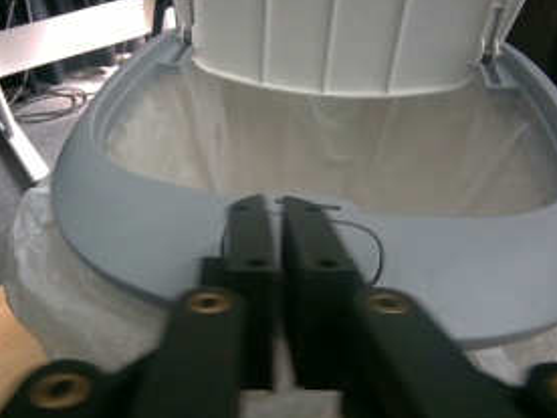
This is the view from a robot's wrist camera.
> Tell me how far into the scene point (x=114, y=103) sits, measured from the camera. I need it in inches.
7.1
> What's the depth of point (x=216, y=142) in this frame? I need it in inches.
11.1
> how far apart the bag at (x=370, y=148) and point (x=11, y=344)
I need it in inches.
13.2
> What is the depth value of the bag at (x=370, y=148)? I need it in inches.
11.4
